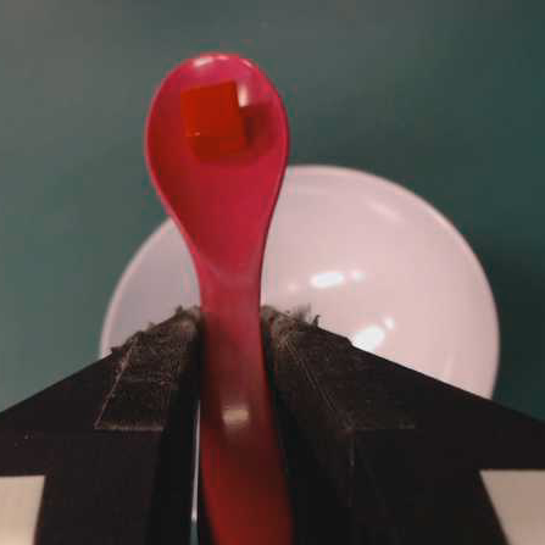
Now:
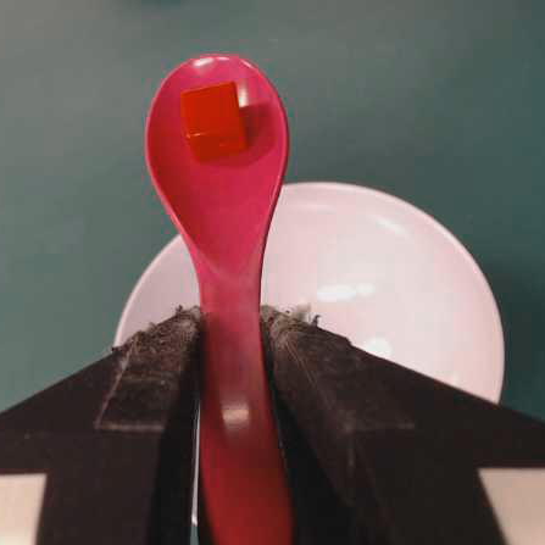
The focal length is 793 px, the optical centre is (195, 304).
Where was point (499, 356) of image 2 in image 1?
[494, 346]
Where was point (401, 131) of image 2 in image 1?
[397, 114]
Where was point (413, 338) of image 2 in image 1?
[408, 326]
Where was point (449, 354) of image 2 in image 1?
[443, 342]
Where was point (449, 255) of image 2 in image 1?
[444, 242]
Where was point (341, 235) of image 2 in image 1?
[335, 222]
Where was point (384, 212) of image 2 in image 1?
[378, 198]
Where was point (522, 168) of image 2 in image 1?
[519, 153]
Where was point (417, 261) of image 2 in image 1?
[412, 248]
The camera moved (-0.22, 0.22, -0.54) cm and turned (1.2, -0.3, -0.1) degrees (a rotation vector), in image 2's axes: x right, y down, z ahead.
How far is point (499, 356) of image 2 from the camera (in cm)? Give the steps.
Match in image 1: (494, 346)
Lens distortion: small
Corrected for the turn = (494, 346) rotated by (-1.2, 0.3, 0.1) degrees = (499, 363)
Disparity in y = 363 - 356 = 7 px, too small to triangulate
Estimated depth ~ 28.3 cm
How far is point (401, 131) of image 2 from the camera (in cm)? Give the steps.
Match in image 1: (397, 114)
Lens distortion: small
Corrected for the turn = (397, 114) rotated by (-1.2, 0.3, 0.1) degrees = (401, 132)
Disparity in y = 132 - 131 = 1 px, too small to triangulate
Estimated depth ~ 42.0 cm
